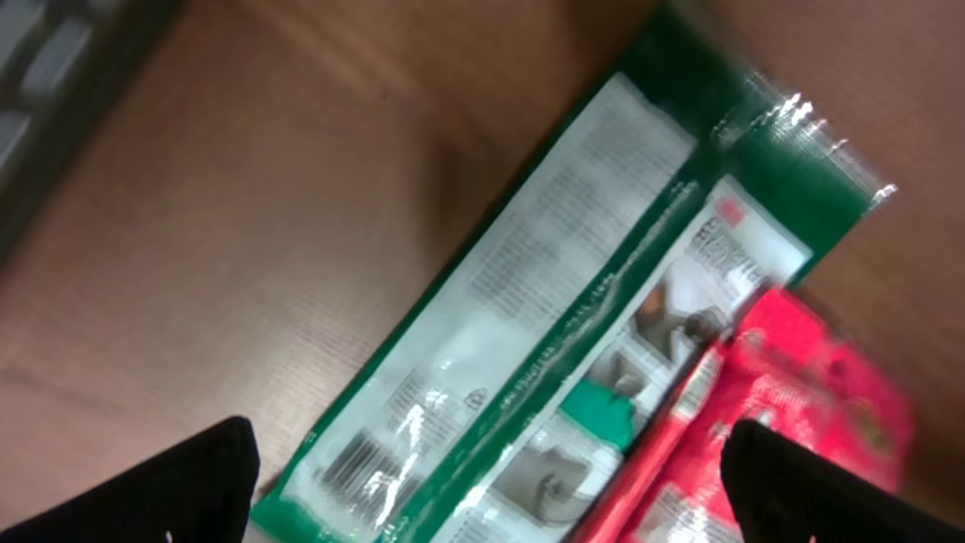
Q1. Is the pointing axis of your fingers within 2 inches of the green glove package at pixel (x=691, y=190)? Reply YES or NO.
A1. NO

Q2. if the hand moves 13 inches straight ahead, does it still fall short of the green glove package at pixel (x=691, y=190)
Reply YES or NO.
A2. NO

